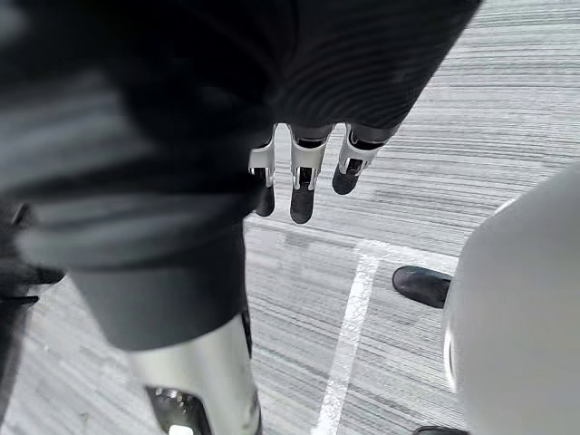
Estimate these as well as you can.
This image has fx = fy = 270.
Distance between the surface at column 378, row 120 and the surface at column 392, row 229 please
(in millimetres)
516 millimetres.
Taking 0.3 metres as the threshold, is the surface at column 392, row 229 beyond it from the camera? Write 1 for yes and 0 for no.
1
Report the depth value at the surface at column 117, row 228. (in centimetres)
4.9 centimetres.
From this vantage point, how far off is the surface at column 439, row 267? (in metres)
0.513 metres.
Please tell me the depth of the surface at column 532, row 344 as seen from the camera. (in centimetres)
12.5 centimetres.
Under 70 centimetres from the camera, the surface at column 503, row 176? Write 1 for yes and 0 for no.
1
